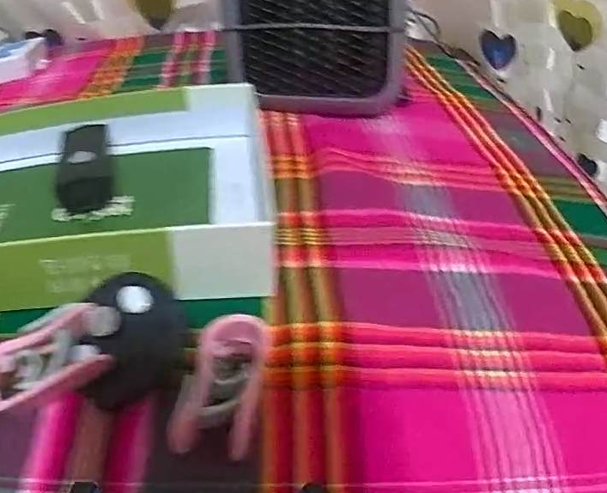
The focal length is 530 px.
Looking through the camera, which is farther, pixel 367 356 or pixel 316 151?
pixel 316 151

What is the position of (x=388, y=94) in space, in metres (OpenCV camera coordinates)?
(0.059, -0.102, 0.343)

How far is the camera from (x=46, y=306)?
0.194 m

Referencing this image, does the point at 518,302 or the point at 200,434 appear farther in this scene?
the point at 518,302

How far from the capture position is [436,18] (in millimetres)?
554

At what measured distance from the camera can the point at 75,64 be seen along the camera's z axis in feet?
1.559

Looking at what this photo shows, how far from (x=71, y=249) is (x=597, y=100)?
0.649 metres

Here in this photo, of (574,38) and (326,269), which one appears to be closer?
(326,269)

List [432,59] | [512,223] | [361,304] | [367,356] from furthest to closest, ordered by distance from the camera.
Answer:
[432,59], [512,223], [361,304], [367,356]

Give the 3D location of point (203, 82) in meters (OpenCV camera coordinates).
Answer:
(-0.075, -0.134, 0.410)

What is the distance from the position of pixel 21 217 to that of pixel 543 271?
0.259 m

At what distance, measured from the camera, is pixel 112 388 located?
15.6cm

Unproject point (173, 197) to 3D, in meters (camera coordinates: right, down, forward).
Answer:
(-0.064, -0.026, 0.261)

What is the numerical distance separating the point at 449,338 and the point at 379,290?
0.035m

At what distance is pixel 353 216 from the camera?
254 millimetres

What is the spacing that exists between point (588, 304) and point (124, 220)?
0.221 m

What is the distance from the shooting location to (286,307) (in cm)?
20.2

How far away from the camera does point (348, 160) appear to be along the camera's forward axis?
11.76 inches

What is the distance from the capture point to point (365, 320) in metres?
0.198

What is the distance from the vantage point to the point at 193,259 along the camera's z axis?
0.193 metres

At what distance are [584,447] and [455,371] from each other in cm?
5.6

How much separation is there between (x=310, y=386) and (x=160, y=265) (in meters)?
0.071

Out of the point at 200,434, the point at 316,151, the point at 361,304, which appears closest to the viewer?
the point at 200,434
